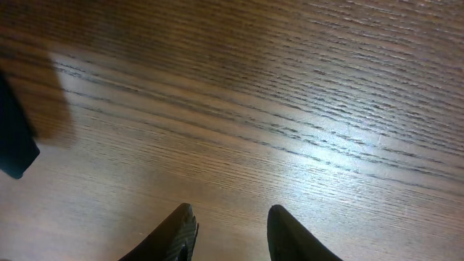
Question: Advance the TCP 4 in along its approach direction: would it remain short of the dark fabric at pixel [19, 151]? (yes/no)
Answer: No

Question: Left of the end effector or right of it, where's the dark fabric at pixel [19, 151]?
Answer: Left

